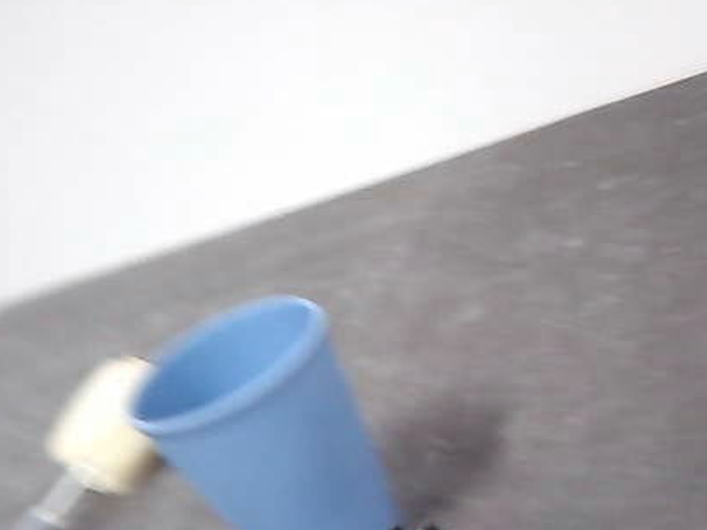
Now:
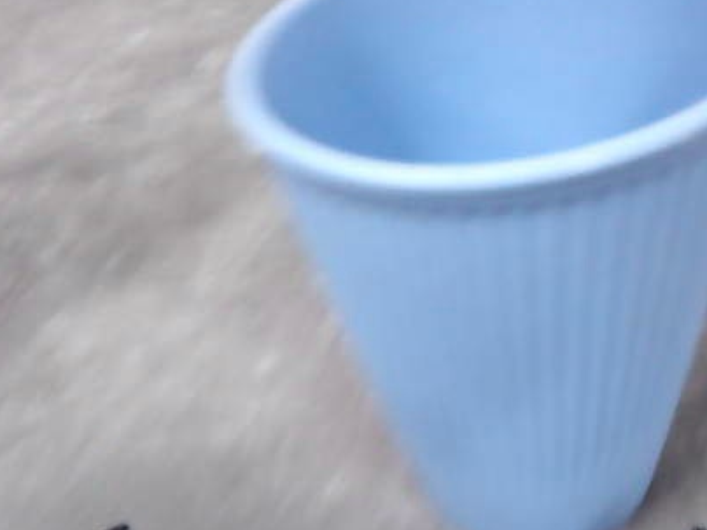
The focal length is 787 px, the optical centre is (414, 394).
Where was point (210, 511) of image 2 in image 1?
out of view
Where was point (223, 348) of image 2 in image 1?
out of view
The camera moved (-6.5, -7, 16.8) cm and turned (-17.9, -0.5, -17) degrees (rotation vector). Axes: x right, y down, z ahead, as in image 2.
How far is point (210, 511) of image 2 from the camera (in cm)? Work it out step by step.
Same point in image 1: out of view, so can't triangulate
Depth: about 21.0 cm
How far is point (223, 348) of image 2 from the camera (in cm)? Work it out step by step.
Same point in image 1: out of view, so can't triangulate
Depth: about 25.3 cm
